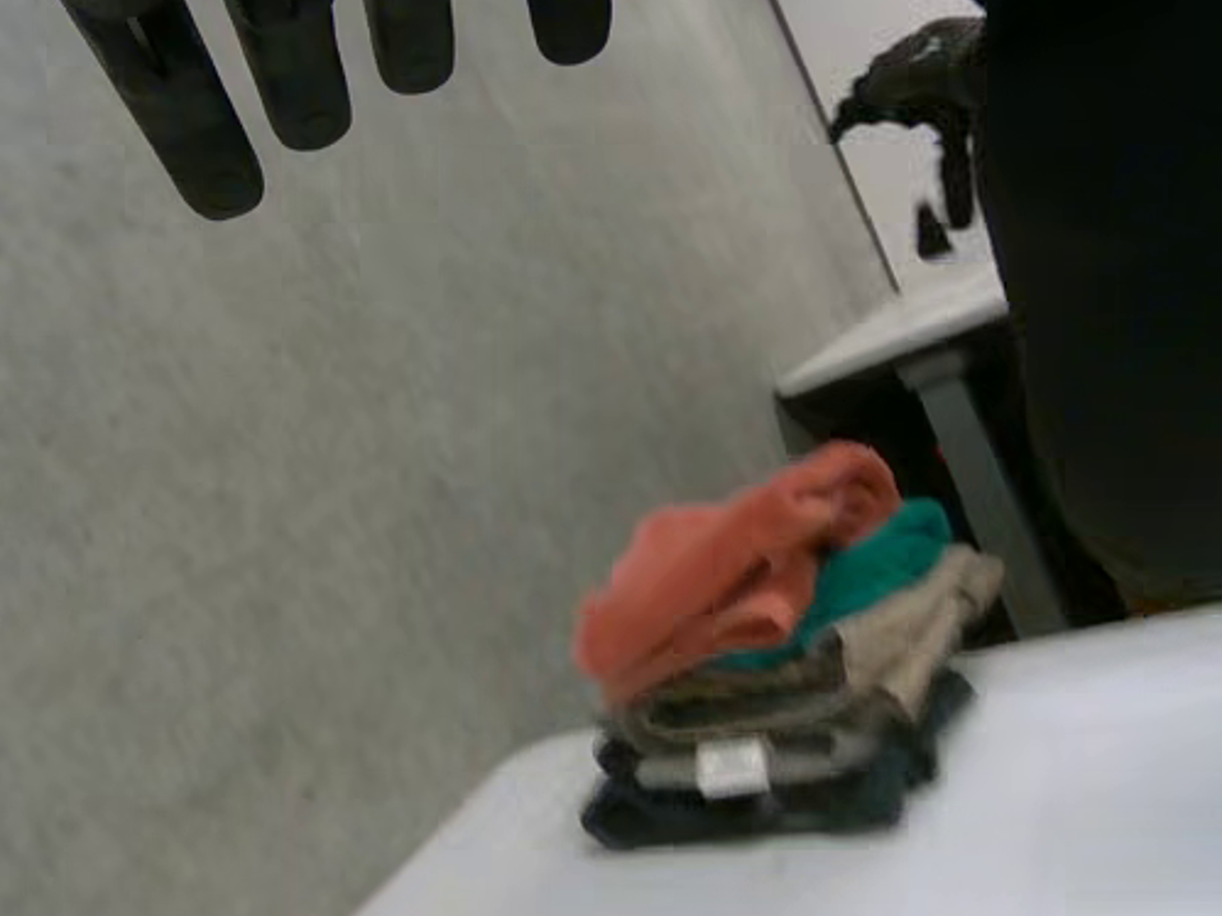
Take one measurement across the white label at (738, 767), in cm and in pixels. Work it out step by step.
Real size ≈ 4.6 cm
Edge pixels: (695, 772), (765, 764)
Size in the image = sqrt((765 - 695)^2 + (772 - 764)^2) = 70 px
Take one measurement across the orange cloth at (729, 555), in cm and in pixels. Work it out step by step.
Real size ≈ 10.2 cm
Edge pixels: (710, 505), (763, 645)
Size in the image = sqrt((763 - 710)^2 + (645 - 505)^2) = 150 px
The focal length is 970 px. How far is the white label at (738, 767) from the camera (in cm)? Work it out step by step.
Depth = focal length * real size / size in the image = 970 * 4.6 / 70 = 63.7 cm
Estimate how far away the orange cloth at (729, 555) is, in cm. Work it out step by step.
Depth = focal length * real size / size in the image = 970 * 10.2 / 150 = 66.0 cm
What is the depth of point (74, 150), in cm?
79.7
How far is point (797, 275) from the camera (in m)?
2.105
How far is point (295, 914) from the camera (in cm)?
74.0
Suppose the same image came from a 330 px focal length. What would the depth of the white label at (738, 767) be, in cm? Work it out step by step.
Depth = focal length * real size / size in the image = 330 * 4.6 / 70 = 21.7 cm
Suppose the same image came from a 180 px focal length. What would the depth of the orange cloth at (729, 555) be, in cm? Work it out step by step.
Depth = focal length * real size / size in the image = 180 * 10.2 / 150 = 12.2 cm
